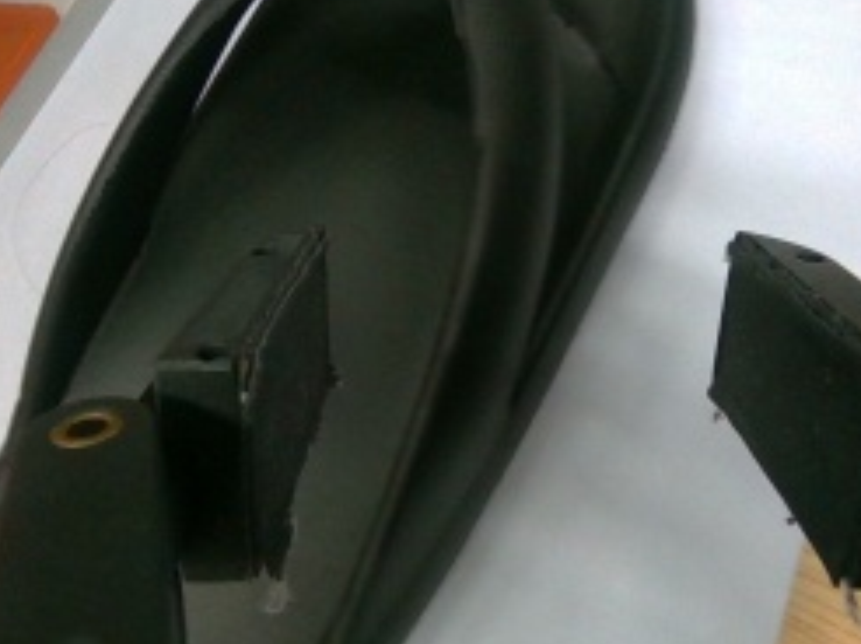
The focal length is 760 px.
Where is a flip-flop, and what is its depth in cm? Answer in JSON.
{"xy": [411, 89], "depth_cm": 19.7}
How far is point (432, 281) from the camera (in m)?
0.180
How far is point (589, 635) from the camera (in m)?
0.168
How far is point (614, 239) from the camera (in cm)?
18.2
